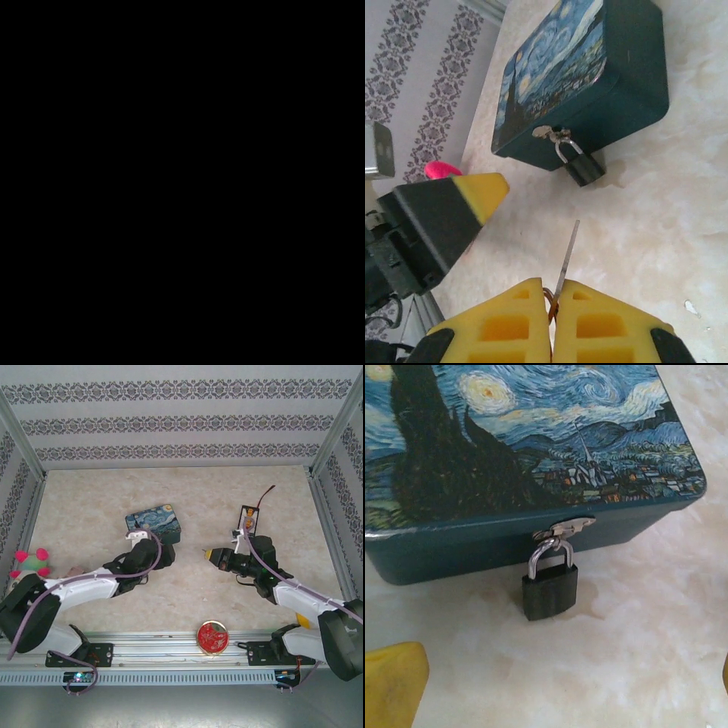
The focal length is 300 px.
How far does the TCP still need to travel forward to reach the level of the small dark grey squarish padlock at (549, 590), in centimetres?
6.7 centimetres

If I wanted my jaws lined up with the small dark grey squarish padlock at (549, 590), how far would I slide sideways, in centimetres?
Left by 1.4 centimetres

